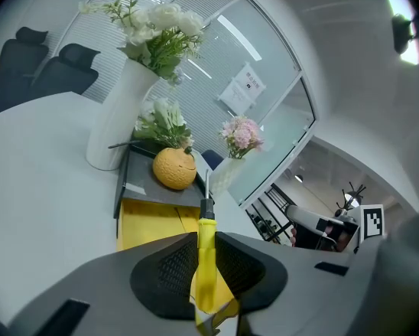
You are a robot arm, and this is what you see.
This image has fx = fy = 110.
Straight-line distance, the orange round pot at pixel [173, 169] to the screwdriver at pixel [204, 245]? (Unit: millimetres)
~147 millimetres
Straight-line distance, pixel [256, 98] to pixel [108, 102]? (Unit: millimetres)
~1343 millimetres
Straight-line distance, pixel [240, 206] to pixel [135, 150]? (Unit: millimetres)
~2110 millimetres
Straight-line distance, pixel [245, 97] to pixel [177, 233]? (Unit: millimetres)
~1295 millimetres
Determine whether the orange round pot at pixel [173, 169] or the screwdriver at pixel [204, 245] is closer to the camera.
the screwdriver
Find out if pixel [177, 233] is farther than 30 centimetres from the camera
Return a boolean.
false
